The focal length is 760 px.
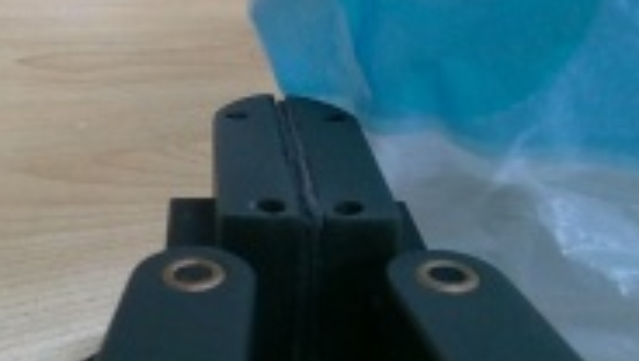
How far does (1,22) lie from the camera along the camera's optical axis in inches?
11.76

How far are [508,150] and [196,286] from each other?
87 mm

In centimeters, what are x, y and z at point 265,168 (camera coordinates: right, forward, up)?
(-0.7, 9.8, 0.2)

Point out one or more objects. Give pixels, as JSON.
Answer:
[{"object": "blue band", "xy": [626, 43]}]

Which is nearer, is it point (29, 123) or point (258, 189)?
point (258, 189)

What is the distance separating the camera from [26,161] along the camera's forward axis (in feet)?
0.843

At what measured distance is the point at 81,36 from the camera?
320 mm

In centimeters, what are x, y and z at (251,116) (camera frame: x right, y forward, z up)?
(-1.1, 12.2, 1.0)

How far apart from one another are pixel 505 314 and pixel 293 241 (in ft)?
0.082

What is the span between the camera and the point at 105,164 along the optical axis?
277mm

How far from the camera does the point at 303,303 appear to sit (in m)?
0.089

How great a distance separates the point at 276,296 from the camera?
89mm

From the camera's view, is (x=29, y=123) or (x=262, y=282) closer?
(x=262, y=282)

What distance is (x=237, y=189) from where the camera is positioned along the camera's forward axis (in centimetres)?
9.3

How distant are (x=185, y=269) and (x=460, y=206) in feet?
0.234

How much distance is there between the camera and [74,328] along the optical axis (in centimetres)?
22.4

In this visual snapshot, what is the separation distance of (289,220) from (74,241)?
178 mm

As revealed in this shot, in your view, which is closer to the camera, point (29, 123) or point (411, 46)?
point (411, 46)
